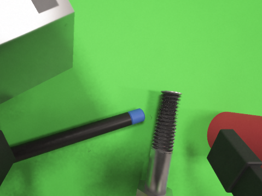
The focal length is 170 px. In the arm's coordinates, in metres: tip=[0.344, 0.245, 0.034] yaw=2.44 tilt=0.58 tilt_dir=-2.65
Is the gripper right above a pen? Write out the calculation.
Pen: pixel (76, 135)
Spot straight below the gripper: (103, 133)
Offset right in the image ≈ -0.018 m
Offset up in the image ≈ 0.000 m
Image right, in the arm's axes = (cos(yaw), sin(yaw)) = (cos(2.44), sin(2.44)) = (-0.764, 0.645)
Image up, in the arm's axes = (-sin(yaw), cos(yaw)) = (-0.645, -0.764)
Move = offset right × image right + offset up × image up = -0.018 × (-0.764, 0.645) + 0.000 × (-0.645, -0.764) = (0.014, -0.012) m
New position = tip + move = (0.344, 0.245) + (0.014, -0.012) = (0.358, 0.233) m
Distance to move = √(0.014² + (-0.012)²) = 0.018 m
Lined up (within 0.02 m)? 0.018 < 0.02, so yes
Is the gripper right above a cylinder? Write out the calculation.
Cylinder: pixel (258, 139)
Spot straight below the gripper: (103, 133)
Offset right in the image ≈ 0.097 m
Offset up in the image ≈ -0.003 m
Image right, in the arm's axes = (cos(yaw), sin(yaw)) = (cos(2.44), sin(2.44)) = (-0.764, 0.645)
Image up, in the arm's axes = (-sin(yaw), cos(yaw)) = (-0.645, -0.764)
Move = offset right × image right + offset up × image up = 0.097 × (-0.764, 0.645) + (-0.003) × (-0.645, -0.764) = (-0.072, 0.065) m
New position = tip + move = (0.344, 0.245) + (-0.072, 0.065) = (0.272, 0.310) m
Distance to move = √((-0.072)² + 0.065²) = 0.097 m
Lined up (within 0.02 m)? 0.097 ≥ 0.02, so no
